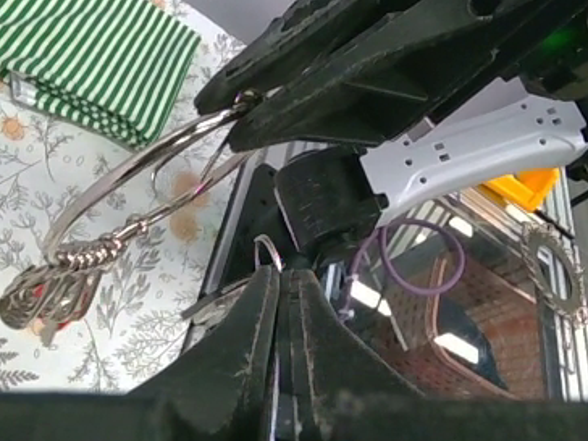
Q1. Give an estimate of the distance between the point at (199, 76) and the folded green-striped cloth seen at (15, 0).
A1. 0.193 m

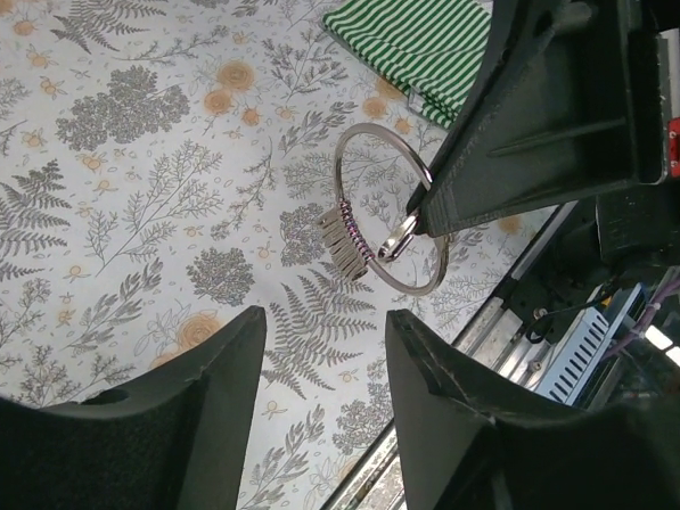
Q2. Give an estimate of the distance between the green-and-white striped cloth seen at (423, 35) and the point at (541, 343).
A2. 0.389 m

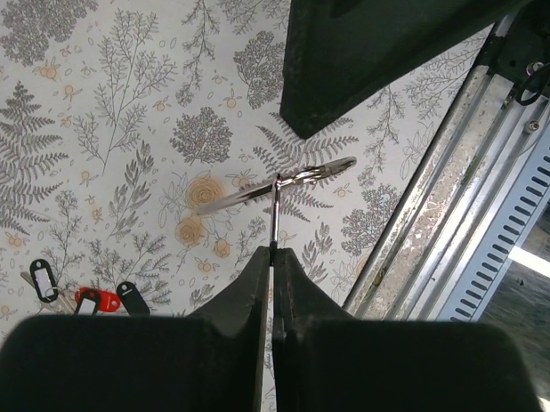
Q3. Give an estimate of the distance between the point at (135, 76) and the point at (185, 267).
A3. 0.201 m

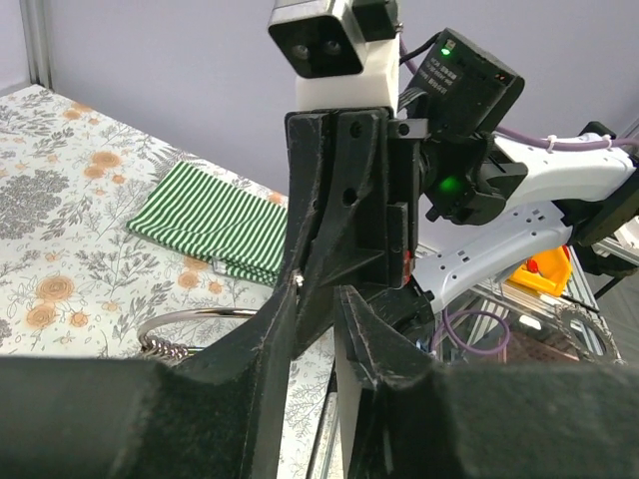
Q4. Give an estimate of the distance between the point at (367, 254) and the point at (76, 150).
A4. 0.648 m

